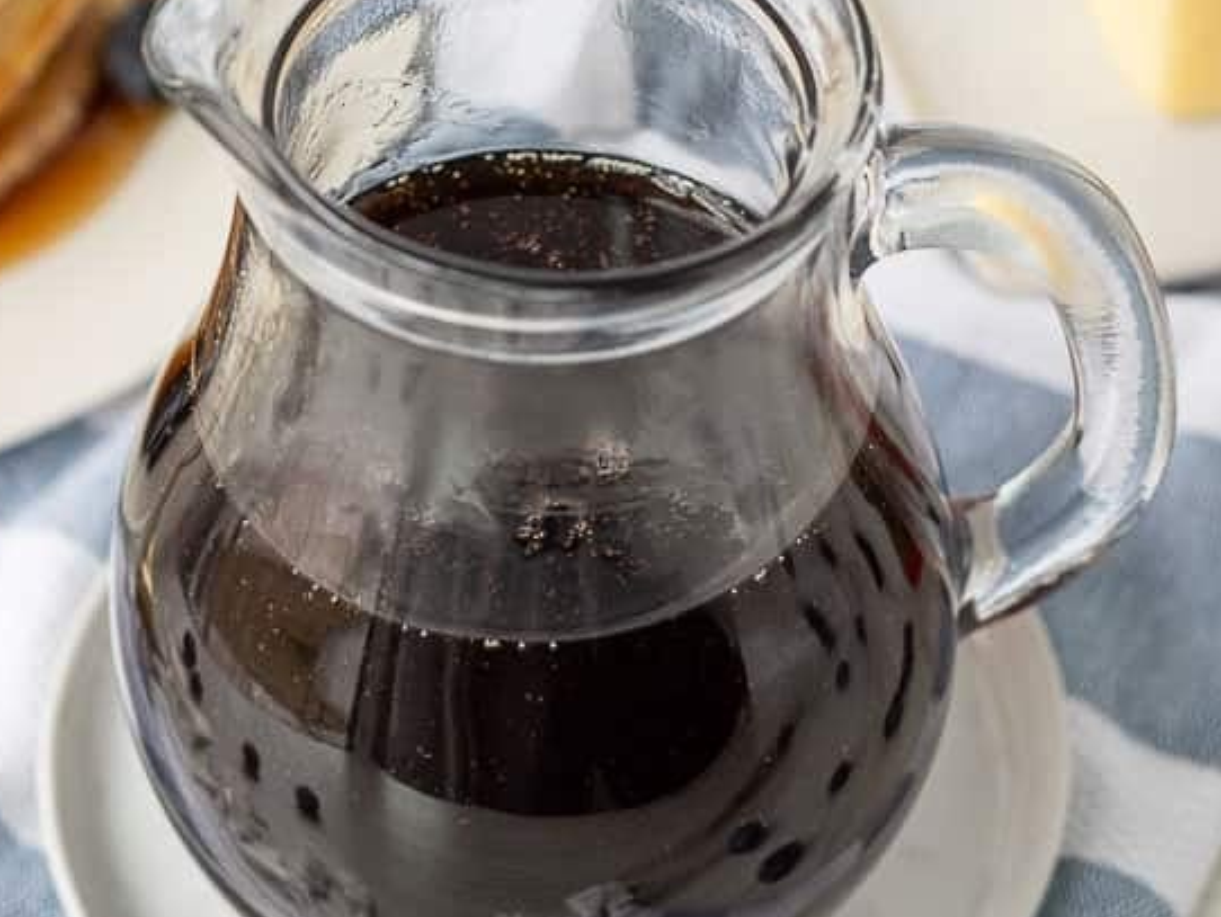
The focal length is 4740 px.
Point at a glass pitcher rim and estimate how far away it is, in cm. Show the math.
Position in the image: (546, 285)
Opposite edges: (152, 21), (866, 149)
Span in pixels = √((866 − 152)² + (149 − 21)²) = 725 px
Actual span ≈ 7.1 cm
Distance from the camera = focal length × actual span / span in pixels = 4740 × 7.1 / 725 = 46.4 cm
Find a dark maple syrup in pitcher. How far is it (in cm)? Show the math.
Position in the image: (553, 728)
Opposite edges: (138, 695), (949, 631)
Span in pixels = √((949 − 138)² + (695 − 631)²) = 814 px
Actual span ≈ 8.6 cm
Distance from the camera = focal length × actual span / span in pixels = 4740 × 8.6 / 814 = 50.1 cm
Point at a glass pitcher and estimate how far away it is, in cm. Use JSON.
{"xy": [575, 422], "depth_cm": 48.2}
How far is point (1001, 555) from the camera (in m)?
0.52
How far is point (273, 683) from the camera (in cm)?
49.7
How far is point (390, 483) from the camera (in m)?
0.49
